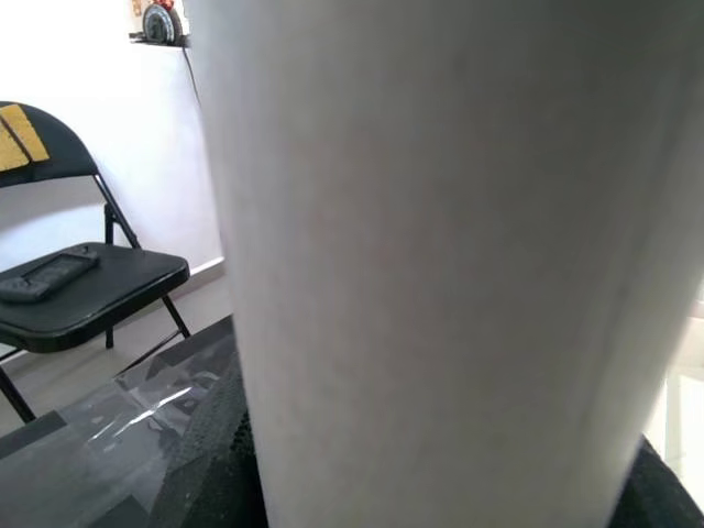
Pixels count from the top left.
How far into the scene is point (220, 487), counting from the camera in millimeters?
61
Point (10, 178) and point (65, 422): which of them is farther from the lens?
point (10, 178)
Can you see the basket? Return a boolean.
false
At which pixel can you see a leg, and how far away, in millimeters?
(441, 254), 45 mm
